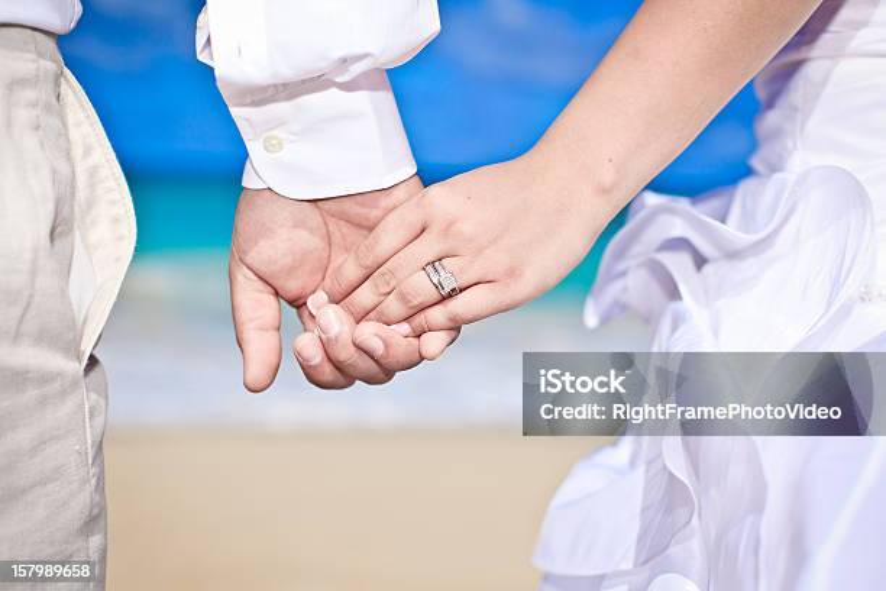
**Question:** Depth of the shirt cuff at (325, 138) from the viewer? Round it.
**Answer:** 102 centimetres from the camera.

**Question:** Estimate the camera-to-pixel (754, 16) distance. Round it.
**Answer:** Somewhere near 94 centimetres.

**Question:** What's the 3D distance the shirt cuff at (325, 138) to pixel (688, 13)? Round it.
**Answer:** Looks like 22 centimetres.

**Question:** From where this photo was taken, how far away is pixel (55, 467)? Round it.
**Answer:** Looks like 85 centimetres.

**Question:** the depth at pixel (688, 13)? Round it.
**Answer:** About 95 centimetres from the camera.

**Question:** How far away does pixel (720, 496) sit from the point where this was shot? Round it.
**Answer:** Roughly 95 centimetres from the viewpoint.

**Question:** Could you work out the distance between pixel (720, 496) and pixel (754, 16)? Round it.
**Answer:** My estimate is 26 centimetres.

